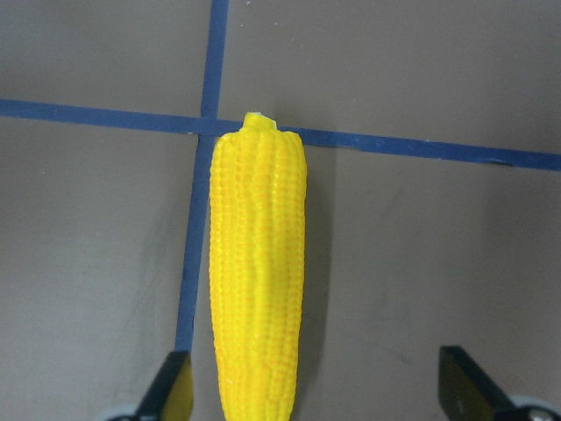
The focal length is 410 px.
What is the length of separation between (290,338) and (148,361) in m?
0.09

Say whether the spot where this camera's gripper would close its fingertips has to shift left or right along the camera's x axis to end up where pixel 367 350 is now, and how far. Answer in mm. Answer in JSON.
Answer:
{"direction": "right", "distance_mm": 38}

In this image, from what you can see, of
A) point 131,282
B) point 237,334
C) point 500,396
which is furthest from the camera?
point 131,282

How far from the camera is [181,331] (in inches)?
9.34

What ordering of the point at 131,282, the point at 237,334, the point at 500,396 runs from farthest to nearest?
the point at 131,282, the point at 237,334, the point at 500,396

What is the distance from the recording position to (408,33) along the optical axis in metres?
0.24

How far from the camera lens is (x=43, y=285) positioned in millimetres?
237

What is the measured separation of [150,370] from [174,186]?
108 mm

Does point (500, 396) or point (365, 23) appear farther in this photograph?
point (365, 23)

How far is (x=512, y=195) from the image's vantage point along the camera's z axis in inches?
9.37

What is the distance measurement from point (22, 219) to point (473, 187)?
0.867 ft

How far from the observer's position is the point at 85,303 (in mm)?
237

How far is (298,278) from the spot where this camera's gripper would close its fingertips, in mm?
50

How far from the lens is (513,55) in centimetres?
23.7

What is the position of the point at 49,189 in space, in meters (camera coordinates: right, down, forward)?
(-0.135, -0.013, 0.237)

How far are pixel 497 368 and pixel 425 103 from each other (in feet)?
0.53

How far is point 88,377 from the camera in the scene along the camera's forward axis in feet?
0.78

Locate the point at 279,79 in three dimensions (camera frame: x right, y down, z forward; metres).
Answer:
(-0.001, -0.077, 0.237)

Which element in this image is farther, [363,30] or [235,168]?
[363,30]

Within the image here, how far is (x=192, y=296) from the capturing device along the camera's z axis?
23.7cm

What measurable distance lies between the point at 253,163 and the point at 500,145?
14.8 centimetres

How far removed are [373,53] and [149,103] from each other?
0.439ft

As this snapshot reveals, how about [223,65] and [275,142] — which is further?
[223,65]

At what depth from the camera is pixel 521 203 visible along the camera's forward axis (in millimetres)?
238

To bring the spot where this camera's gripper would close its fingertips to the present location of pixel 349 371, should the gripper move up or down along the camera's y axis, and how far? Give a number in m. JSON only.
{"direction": "down", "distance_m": 0.036}

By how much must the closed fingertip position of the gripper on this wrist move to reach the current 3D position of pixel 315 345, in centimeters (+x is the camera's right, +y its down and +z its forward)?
(0.7, 2.0, 7.7)

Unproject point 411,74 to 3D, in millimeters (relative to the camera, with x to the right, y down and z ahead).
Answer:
(76, -81, 238)
